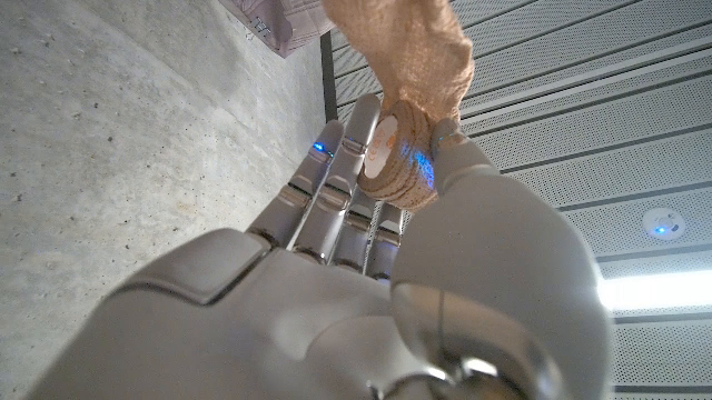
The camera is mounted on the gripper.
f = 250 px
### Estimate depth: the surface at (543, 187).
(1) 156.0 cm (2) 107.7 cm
2

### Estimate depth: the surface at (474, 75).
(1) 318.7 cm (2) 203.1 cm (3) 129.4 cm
3

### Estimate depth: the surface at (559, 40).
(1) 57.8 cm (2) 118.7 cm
2

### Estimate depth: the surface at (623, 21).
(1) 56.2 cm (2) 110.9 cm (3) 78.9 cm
2

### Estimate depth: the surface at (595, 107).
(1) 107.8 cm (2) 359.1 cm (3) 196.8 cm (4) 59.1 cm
1

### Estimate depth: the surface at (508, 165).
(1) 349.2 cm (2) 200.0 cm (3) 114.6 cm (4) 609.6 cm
3

